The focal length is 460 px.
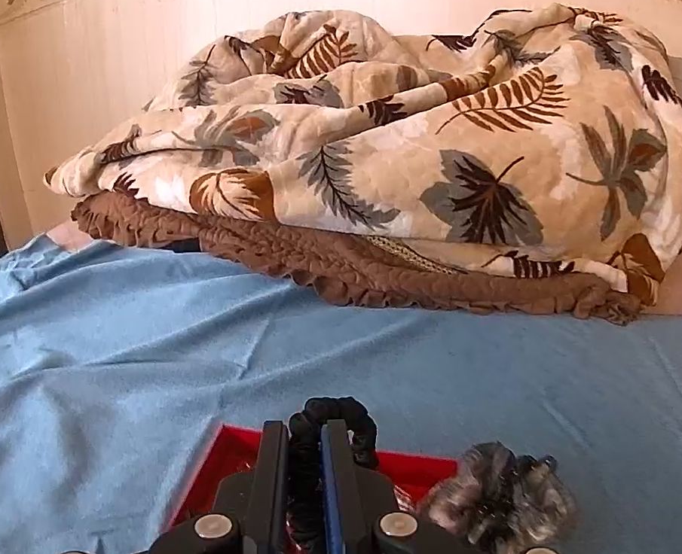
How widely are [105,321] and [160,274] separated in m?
0.097

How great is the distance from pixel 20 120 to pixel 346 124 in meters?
0.877

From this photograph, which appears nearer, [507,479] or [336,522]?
[336,522]

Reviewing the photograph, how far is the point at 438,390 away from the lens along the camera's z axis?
0.422m

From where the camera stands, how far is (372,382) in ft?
1.408

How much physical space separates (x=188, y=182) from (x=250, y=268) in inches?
5.35

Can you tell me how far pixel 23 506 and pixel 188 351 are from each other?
0.231 metres

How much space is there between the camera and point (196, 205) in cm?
54.6

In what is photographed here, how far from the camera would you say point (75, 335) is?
18.35 inches

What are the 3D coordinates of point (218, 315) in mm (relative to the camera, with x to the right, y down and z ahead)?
(-133, 41, 492)

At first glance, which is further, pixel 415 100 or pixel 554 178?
pixel 415 100

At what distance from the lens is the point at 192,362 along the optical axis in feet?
1.436

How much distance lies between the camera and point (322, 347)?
0.474 metres

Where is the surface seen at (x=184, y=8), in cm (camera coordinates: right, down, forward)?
(-28.7, -52.6, 75.0)

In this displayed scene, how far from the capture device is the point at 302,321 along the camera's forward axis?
1.699 ft

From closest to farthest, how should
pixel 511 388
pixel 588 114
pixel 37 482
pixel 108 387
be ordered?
pixel 37 482
pixel 108 387
pixel 511 388
pixel 588 114

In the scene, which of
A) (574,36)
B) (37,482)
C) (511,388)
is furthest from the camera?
(574,36)

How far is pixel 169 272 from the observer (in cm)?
55.7

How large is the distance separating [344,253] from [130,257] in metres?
0.275

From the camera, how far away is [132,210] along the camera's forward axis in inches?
24.91

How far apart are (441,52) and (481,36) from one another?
0.078 metres

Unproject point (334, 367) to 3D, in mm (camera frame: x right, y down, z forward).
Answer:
(-5, 88, 444)
